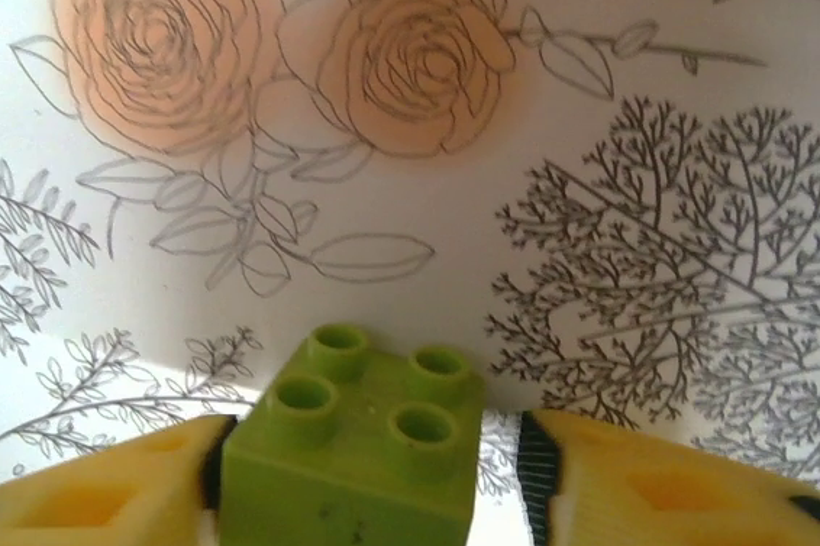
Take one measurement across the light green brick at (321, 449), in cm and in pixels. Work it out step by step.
Real size ≈ 3.2 cm
Endpoints: (224, 442), (479, 461)
Apparent size = √((479 - 224)² + (461 - 442)²) = 256 px
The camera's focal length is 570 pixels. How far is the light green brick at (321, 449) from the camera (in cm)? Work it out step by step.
Distance = focal length · real size / apparent size = 570 · 3.2 / 256 = 7.1 cm
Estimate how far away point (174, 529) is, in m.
0.06
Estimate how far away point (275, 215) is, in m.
0.09
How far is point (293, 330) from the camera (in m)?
0.10
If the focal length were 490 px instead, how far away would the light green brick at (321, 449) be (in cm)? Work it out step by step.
Distance = focal length · real size / apparent size = 490 · 3.2 / 256 = 6.1 cm
